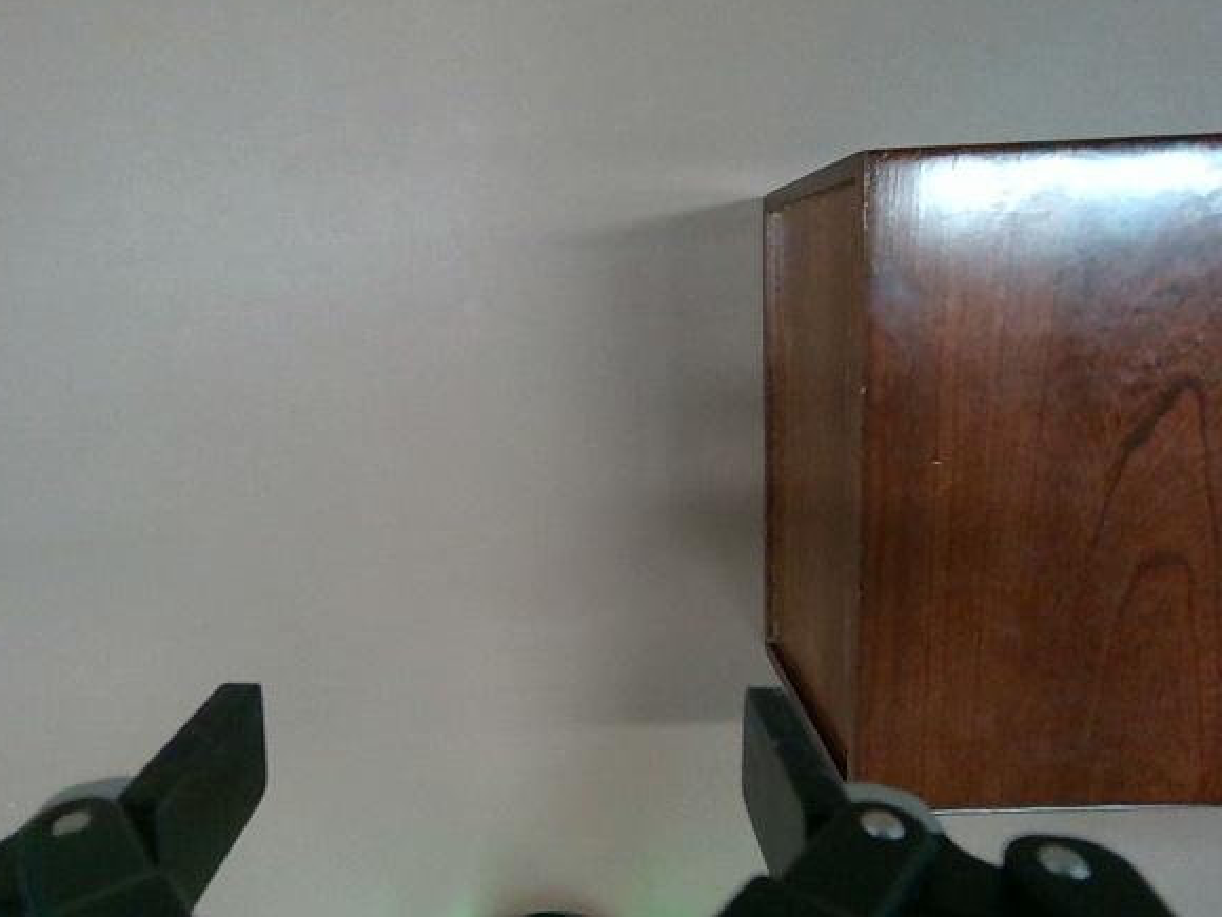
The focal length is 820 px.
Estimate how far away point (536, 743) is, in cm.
66.0
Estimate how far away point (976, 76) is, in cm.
57.0
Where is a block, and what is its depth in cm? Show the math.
Position in the image: (995, 317)
Edges: (993, 146), (993, 806)
Size in the image = 806 - 146 = 660 px
Actual size ≈ 33.8 cm
Depth = focal length · actual size / size in the image = 820 · 33.8 / 660 = 42.0 cm
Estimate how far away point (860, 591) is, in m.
0.414
